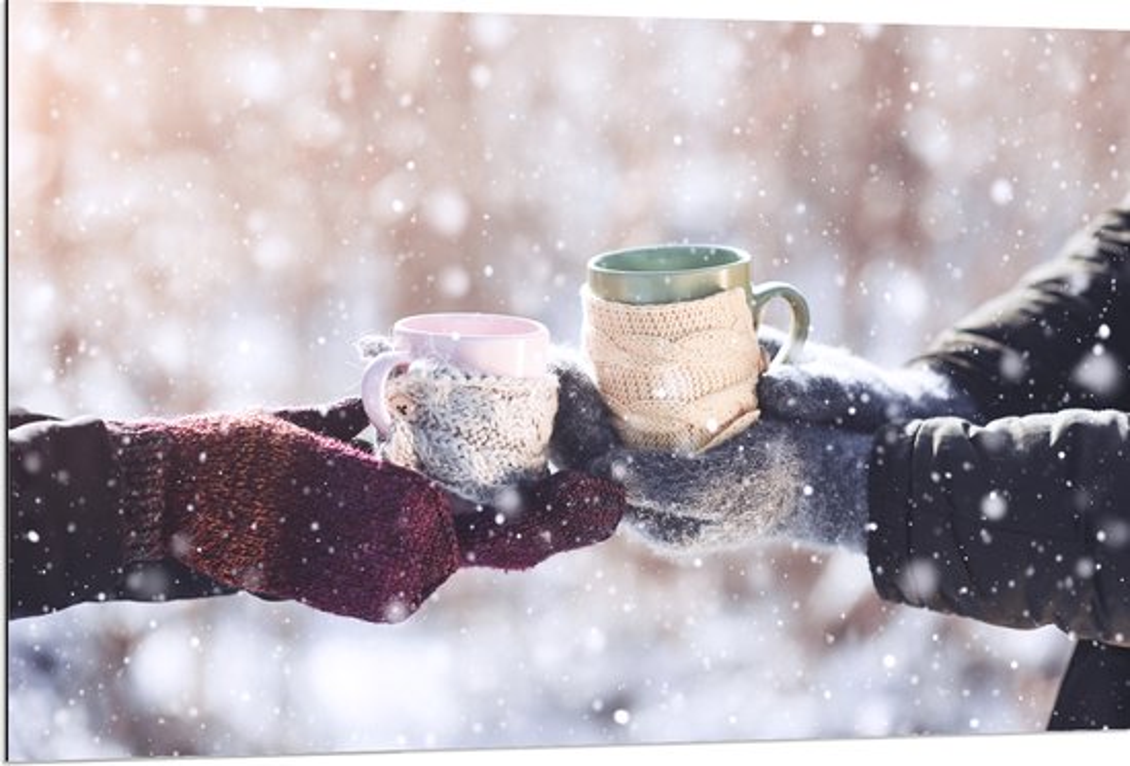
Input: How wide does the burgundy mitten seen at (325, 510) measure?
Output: Approximately 10.2 centimetres.
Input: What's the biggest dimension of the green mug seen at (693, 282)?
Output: I'd put the green mug seen at (693, 282) at 11.5 centimetres.
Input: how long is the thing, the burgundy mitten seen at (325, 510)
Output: 24.3 centimetres, roughly.
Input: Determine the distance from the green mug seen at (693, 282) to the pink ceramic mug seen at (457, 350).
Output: My estimate is 12.8 centimetres.
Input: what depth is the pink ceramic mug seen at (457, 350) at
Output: Roughly 114.4 centimetres.
